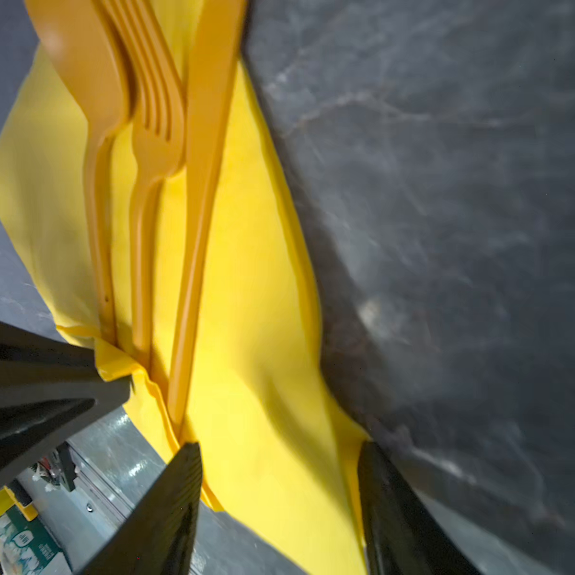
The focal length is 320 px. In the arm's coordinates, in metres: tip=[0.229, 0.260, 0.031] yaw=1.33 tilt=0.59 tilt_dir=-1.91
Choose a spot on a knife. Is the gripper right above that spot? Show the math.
Knife: at (212, 99)
Where the gripper would land: (297, 430)
Offset right in the picture ≈ -0.027 m
Offset up in the picture ≈ 0.090 m
Picture right, in the arm's axes = (cos(yaw), sin(yaw)) = (cos(1.33), sin(1.33)) = (0.238, 0.971)
Picture up, in the arm's axes = (-sin(yaw), cos(yaw)) = (-0.971, 0.238)
Move = offset right × picture right + offset up × picture up = -0.027 × (0.238, 0.971) + 0.090 × (-0.971, 0.238) = (-0.094, -0.005) m
Target = tip + move = (0.229, 0.260) + (-0.094, -0.005) = (0.135, 0.255) m
Distance to move = √((-0.094)² + (-0.005)²) = 0.094 m
Lined up (within 0.02 m)? 0.094 ≥ 0.02, so no
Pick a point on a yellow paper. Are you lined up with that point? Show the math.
Yellow paper: at (251, 324)
Where the gripper would land: (297, 430)
Offset right in the picture ≈ -0.019 m
Offset up in the picture ≈ 0.030 m
Picture right, in the arm's axes = (cos(yaw), sin(yaw)) = (cos(1.33), sin(1.33)) = (0.238, 0.971)
Picture up, in the arm's axes = (-sin(yaw), cos(yaw)) = (-0.971, 0.238)
Move = offset right × picture right + offset up × picture up = -0.019 × (0.238, 0.971) + 0.030 × (-0.971, 0.238) = (-0.034, -0.011) m
Target = tip + move = (0.229, 0.260) + (-0.034, -0.011) = (0.195, 0.249) m
Distance to move = √((-0.034)² + (-0.011)²) = 0.036 m
Lined up (within 0.02 m)? 0.036 ≥ 0.02, so no
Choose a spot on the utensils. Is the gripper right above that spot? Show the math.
Utensils: at (202, 199)
Where the gripper would land: (297, 430)
Offset right in the picture ≈ -0.033 m
Offset up in the picture ≈ 0.066 m
Picture right, in the arm's axes = (cos(yaw), sin(yaw)) = (cos(1.33), sin(1.33)) = (0.238, 0.971)
Picture up, in the arm's axes = (-sin(yaw), cos(yaw)) = (-0.971, 0.238)
Move = offset right × picture right + offset up × picture up = -0.033 × (0.238, 0.971) + 0.066 × (-0.971, 0.238) = (-0.072, -0.016) m
Target = tip + move = (0.229, 0.260) + (-0.072, -0.016) = (0.157, 0.244) m
Distance to move = √((-0.072)² + (-0.016)²) = 0.074 m
Lined up (within 0.02 m)? 0.074 ≥ 0.02, so no
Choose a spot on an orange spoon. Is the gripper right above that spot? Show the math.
Orange spoon: at (82, 60)
Where the gripper would land: (297, 430)
Offset right in the picture ≈ -0.074 m
Offset up in the picture ≈ 0.101 m
Picture right, in the arm's axes = (cos(yaw), sin(yaw)) = (cos(1.33), sin(1.33)) = (0.238, 0.971)
Picture up, in the arm's axes = (-sin(yaw), cos(yaw)) = (-0.971, 0.238)
Move = offset right × picture right + offset up × picture up = -0.074 × (0.238, 0.971) + 0.101 × (-0.971, 0.238) = (-0.116, -0.048) m
Target = tip + move = (0.229, 0.260) + (-0.116, -0.048) = (0.113, 0.212) m
Distance to move = √((-0.116)² + (-0.048)²) = 0.126 m
Lined up (within 0.02 m)? 0.126 ≥ 0.02, so no
